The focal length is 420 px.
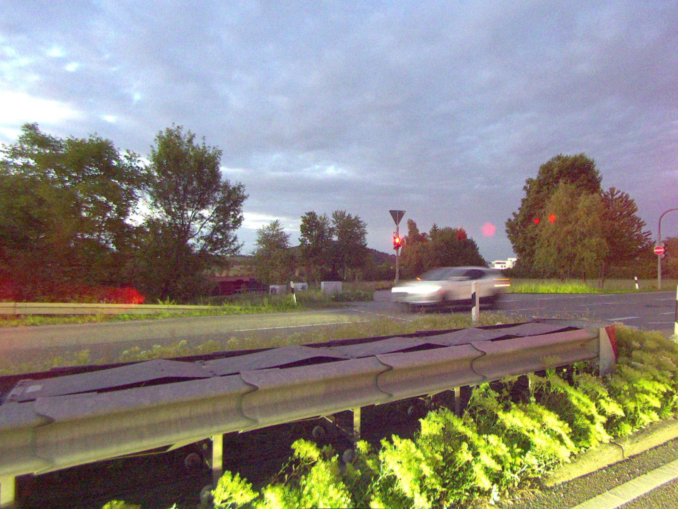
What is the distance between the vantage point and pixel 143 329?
10.6 m

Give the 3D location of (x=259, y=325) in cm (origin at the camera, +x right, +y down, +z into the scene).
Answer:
(-210, 183, 1111)

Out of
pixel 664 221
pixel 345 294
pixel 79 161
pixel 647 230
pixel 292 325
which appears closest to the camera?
pixel 292 325

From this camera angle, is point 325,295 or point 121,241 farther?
point 325,295

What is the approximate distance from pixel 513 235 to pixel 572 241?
5.95 meters

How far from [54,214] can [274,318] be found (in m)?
9.48

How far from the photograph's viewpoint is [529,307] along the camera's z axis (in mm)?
15895

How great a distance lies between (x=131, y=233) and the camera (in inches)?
639

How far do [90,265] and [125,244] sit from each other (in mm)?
1449

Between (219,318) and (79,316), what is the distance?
4.12m

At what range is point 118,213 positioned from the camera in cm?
1663

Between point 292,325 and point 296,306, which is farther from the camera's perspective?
point 296,306

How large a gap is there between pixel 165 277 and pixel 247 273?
189ft

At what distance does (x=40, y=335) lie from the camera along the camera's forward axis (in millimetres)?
9814

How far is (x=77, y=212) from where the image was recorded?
1523 cm

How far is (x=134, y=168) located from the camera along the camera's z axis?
1600 centimetres

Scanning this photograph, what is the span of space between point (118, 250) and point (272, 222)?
193 feet

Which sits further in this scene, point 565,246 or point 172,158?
point 565,246

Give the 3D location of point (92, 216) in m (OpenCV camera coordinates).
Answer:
(-8.58, -1.26, 14.63)

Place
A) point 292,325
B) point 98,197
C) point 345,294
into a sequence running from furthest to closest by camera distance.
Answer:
point 345,294
point 98,197
point 292,325

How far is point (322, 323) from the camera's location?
11.7 meters

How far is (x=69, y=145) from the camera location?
1375 cm

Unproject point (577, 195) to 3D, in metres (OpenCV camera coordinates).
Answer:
(20.98, -4.96, 36.44)
